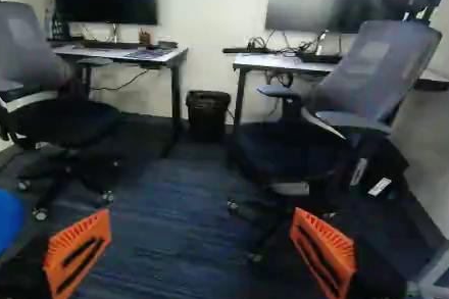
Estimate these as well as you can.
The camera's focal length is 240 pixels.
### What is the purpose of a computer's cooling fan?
A cooling fan moves air through the computer to prevent its components from overheating.

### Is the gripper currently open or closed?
The gripper is open, with its two fingers held well apart.

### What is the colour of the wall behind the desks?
Off-white.

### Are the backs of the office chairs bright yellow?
No, the backs of the office chairs are grey.

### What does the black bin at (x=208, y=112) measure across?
Roughly 32 cm.

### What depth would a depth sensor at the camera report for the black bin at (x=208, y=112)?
Roughly 203 cm.

